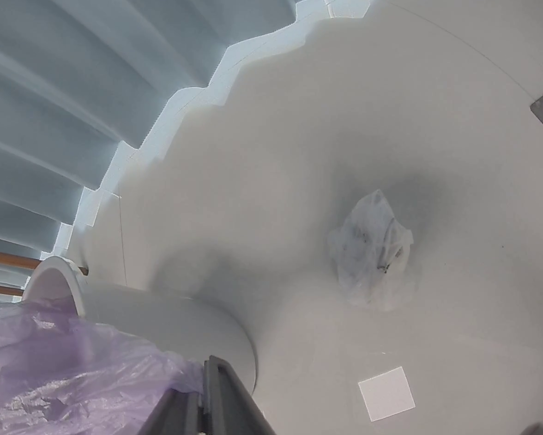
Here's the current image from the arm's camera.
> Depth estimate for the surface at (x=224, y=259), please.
35.1 cm
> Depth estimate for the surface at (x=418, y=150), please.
28.4 cm
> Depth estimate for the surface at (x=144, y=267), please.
40.8 cm
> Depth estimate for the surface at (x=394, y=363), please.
22.5 cm
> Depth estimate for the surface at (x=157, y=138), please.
52.3 cm
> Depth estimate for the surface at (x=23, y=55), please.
23.0 cm
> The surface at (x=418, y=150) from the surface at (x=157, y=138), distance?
52.2 cm
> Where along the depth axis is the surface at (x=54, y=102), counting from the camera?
37.8 cm
